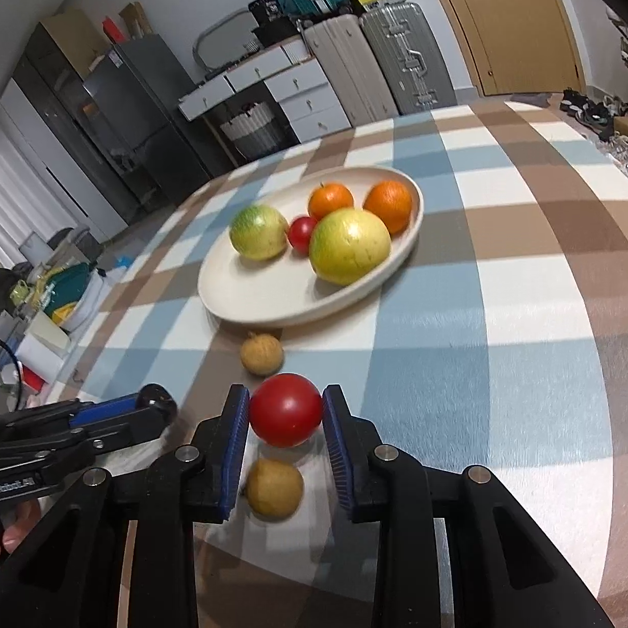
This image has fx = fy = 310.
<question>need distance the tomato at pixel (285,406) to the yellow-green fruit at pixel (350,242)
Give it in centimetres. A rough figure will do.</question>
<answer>10</answer>
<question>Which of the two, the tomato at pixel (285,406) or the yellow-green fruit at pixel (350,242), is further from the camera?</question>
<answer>yellow-green fruit</answer>
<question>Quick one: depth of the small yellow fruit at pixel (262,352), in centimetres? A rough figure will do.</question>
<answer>18</answer>
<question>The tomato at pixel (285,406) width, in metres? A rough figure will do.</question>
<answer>0.03</answer>
